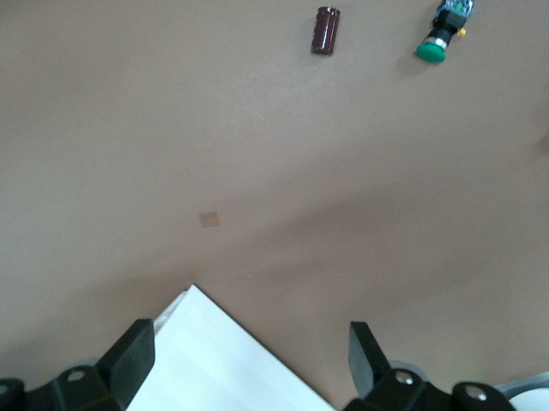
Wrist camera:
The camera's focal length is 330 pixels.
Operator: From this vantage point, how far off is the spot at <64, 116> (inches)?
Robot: 19.9 in
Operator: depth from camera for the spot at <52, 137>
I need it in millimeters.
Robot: 516 mm
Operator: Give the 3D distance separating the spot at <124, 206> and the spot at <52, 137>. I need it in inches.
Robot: 6.0 in
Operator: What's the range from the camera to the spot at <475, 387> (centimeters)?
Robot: 9.7 cm
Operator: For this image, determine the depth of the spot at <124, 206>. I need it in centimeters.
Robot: 53.6 cm
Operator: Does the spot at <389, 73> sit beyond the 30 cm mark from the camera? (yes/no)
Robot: yes
